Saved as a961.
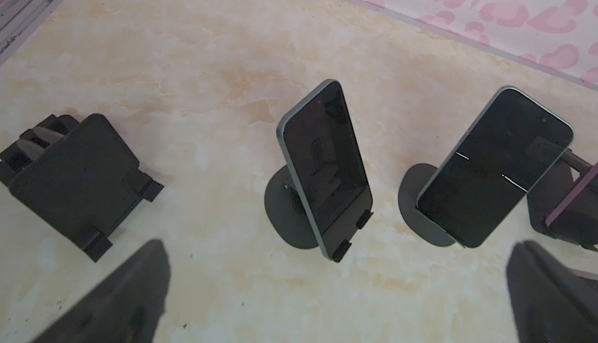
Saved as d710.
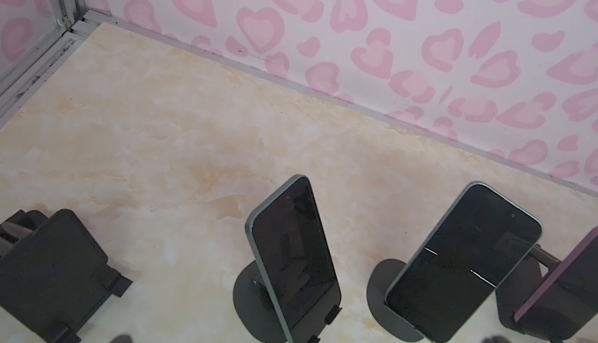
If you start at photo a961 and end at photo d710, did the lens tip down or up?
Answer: up
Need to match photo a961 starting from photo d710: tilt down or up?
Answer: down
